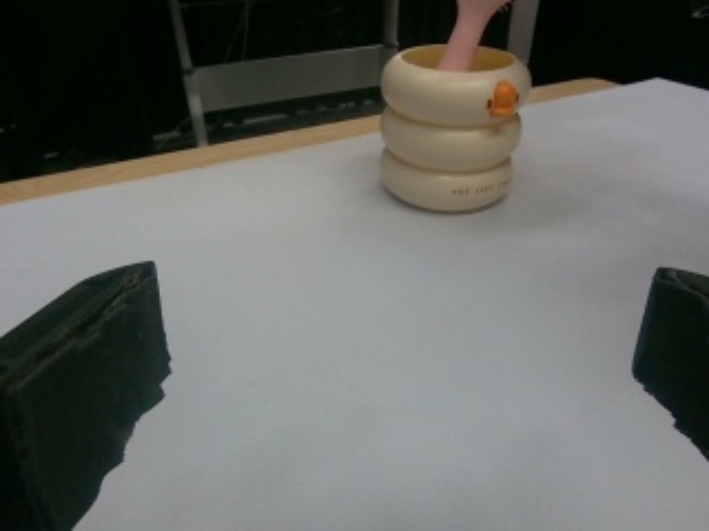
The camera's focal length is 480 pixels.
What distance separates point (76, 463) from the camera?
64 millimetres
Say the depth of the cup at (450, 133).
319 millimetres
Which is the closer of the two, point (56, 465) or the pink handle at (473, 29)?
Point (56, 465)
How far away from the viewer does point (654, 428) sit?
207 millimetres
Depth check: is point (661, 65) in front of point (222, 439) from the camera's point of view? (yes/no)
No
Let me know the depth of point (300, 485).
189 millimetres
